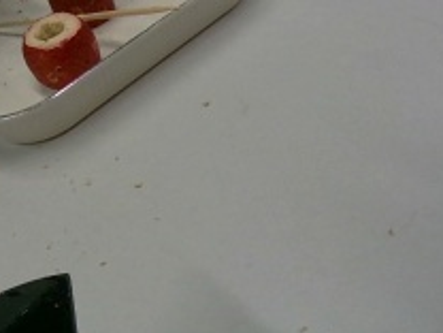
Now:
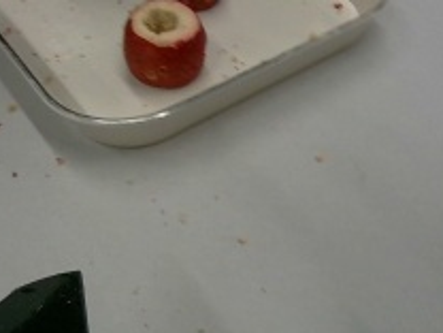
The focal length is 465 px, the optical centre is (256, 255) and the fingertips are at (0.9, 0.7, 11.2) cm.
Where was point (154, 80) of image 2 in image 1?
[57, 81]
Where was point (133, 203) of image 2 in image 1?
[48, 182]
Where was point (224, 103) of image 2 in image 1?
[116, 81]
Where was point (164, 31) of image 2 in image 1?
[51, 37]
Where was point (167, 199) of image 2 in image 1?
[75, 171]
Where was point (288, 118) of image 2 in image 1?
[180, 80]
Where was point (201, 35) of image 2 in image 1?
[84, 31]
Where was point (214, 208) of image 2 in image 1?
[114, 167]
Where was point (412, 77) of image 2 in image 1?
[291, 16]
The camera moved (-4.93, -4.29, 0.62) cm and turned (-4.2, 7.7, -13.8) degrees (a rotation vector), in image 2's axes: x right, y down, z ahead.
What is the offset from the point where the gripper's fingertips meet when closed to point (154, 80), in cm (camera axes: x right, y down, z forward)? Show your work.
Match in image 1: (57, 81)
Lens distortion: small
Without the rotation = (57, 81) rotated by (4.2, -7.7, 13.8) degrees = (28, -27)
Parallax in x = 28 - 154 = -126 px
Pixels from centre = 28 - 256 = -228 px
Depth = (focal length * move right - pixels from centre * move ahead) / parallax = (465 * (-4.93) - (-228) * 0.62) / (-126) = (-2292.45 - (-141.36)) / (-126) = -2151.09 / (-126) = 17.1 cm
Right of the camera = (x - centre x) * depth / focal length = (154 - 256) * 17.1 / 465 = -3.8 cm
Down from the camera = (y - centre y) * depth / focal length = (80 - 255) * 17.1 / 465 = -6.4 cm
Offset = (right, down, depth) - fingertips = (-3.8, -6.4, 17.1) - (0.9, 0.7, 11.2) = (-4.7, -7.1, 5.9) cm
Between the fingers? no
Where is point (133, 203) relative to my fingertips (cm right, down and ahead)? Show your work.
Match in image 1: (48, 182)
Lens distortion: small
Without the rotation = (48, 182) rotated by (4.2, -7.7, 13.8) degrees = (-6, 80)
Parallax in x = -6 - 133 = -139 px
Pixels from centre = -6 - 256 = -262 px
Depth = (focal length * move right - pixels from centre * move ahead) / parallax = (465 * (-4.93) - (-262) * 0.62) / (-139) = (-2292.45 - (-162.44)) / (-139) = -2130.01 / (-139) = 15.3 cm
Right of the camera = (x - centre x) * depth / focal length = (133 - 256) * 15.3 / 465 = -4.0 cm
Down from the camera = (y - centre y) * depth / focal length = (203 - 255) * 15.3 / 465 = -1.7 cm
Offset = (right, down, depth) - fingertips = (-4.0, -1.7, 15.3) - (0.9, 0.7, 11.2) = (-4.9, -2.4, 4.1) cm
Between the fingers? no
